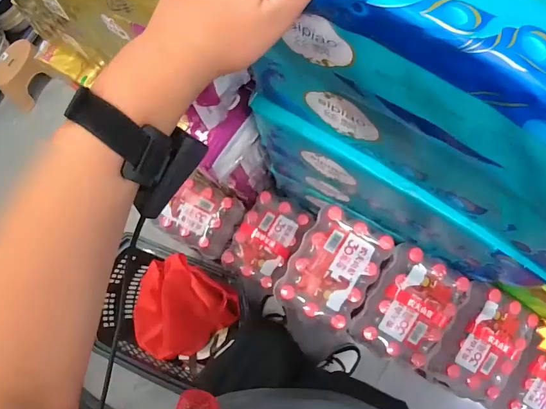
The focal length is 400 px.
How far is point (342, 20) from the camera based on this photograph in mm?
260

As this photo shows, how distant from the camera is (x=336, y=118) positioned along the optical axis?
0.461m

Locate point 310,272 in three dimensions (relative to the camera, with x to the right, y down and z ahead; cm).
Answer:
(7.5, 13.4, 77.3)

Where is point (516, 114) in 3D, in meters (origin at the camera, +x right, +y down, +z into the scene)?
(0.166, -0.070, 0.235)

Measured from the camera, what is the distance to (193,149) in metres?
0.300

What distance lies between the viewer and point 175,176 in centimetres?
29.1

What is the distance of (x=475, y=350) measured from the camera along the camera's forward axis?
0.701 metres

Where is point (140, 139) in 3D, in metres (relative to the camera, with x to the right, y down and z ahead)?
(-0.082, -0.041, 0.230)

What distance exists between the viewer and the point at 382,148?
470 mm

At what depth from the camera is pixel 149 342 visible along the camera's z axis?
1134mm

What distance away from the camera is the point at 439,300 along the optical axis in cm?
74.9

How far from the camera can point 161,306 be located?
40.49 inches
